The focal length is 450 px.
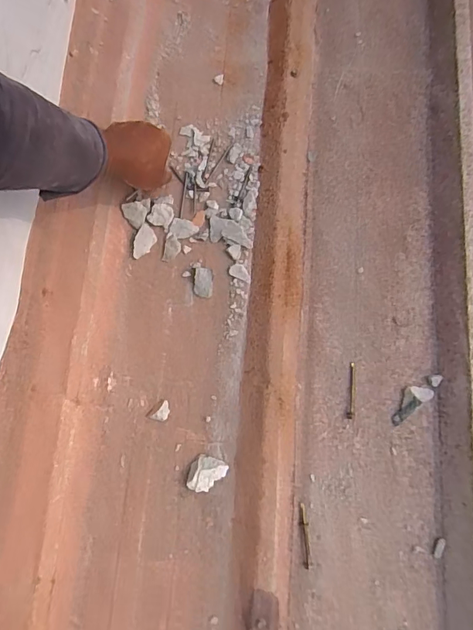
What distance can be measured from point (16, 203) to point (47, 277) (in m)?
0.128

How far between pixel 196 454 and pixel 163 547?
11.7 cm

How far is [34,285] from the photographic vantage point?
56.6 cm

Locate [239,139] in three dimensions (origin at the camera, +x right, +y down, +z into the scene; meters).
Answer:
(0.004, -0.278, 0.681)

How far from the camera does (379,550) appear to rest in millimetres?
612

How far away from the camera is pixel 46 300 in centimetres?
59.4

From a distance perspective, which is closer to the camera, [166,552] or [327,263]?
[166,552]

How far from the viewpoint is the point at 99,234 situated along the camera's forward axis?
629 mm

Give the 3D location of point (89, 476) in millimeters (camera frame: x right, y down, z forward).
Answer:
(-191, 204, 597)

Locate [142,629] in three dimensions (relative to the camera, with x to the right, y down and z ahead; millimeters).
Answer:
(-118, 379, 592)

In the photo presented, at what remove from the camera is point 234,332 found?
643mm

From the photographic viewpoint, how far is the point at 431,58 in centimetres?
69.8

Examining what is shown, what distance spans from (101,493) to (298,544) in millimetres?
258

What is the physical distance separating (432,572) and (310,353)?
29.8cm

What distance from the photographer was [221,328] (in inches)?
25.39

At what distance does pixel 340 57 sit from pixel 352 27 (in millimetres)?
55

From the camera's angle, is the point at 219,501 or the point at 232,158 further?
the point at 232,158

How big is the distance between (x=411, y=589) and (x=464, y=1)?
0.836 m

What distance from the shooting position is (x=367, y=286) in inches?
25.79

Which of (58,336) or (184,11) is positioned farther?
(184,11)

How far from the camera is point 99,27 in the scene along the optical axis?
0.667 meters
